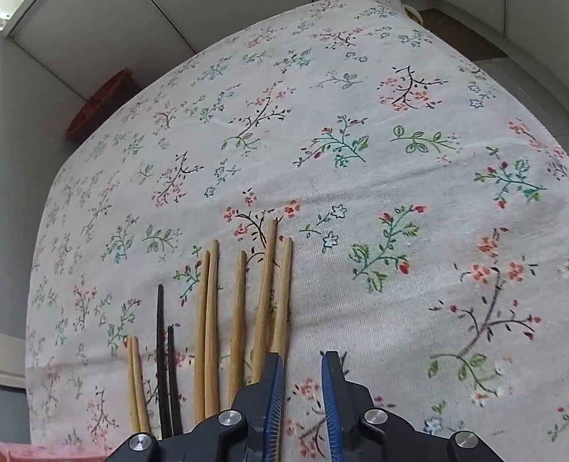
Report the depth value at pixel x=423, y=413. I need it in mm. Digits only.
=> 101
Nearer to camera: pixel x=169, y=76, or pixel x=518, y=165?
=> pixel x=518, y=165
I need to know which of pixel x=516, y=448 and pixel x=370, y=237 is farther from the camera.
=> pixel x=370, y=237
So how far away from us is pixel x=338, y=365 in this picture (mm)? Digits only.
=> 100
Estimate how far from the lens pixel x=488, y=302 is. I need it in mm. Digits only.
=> 111
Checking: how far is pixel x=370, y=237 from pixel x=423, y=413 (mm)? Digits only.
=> 91
